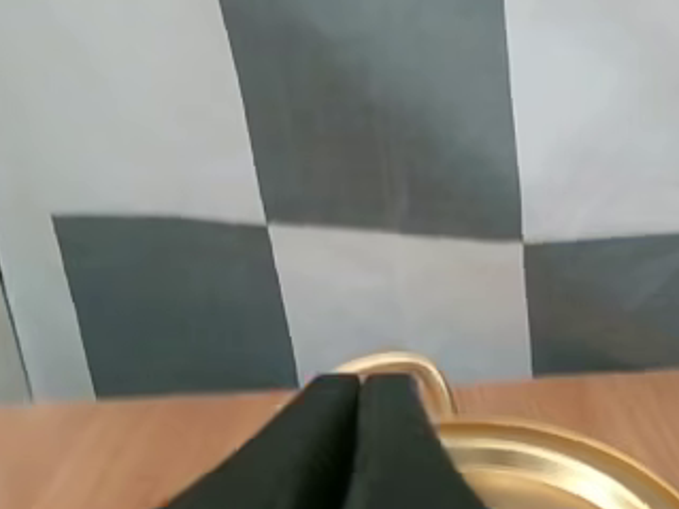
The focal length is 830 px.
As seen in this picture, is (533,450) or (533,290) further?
(533,290)

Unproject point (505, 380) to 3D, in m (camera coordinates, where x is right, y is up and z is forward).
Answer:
(0.098, -0.074, 0.485)

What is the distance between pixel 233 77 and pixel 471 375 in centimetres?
22.1

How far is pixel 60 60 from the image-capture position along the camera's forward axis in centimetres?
51.2

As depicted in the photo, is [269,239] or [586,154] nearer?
[586,154]

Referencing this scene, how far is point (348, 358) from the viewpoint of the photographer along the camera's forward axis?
1.734ft

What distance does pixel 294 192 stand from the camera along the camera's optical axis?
0.49m

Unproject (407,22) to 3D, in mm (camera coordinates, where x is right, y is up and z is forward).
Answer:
(37, 126, 443)

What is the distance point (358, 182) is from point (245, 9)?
0.11 m

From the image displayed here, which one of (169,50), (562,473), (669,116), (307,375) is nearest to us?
(562,473)

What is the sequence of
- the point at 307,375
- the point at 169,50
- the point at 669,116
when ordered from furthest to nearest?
1. the point at 307,375
2. the point at 169,50
3. the point at 669,116

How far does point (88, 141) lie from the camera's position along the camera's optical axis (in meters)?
0.53

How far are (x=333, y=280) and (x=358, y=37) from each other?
147 millimetres

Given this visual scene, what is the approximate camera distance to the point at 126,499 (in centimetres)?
42.1

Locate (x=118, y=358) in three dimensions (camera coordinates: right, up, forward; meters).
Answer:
(-0.149, -0.070, 0.598)

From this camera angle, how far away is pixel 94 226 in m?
0.56

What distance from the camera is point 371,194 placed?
47.4 centimetres

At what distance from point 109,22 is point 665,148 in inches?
12.72

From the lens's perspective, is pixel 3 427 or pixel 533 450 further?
pixel 3 427

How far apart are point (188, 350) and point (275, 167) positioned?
155mm

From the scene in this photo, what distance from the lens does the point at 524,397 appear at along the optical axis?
0.45 meters

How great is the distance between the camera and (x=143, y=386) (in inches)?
23.60

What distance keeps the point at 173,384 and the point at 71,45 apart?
0.761 feet
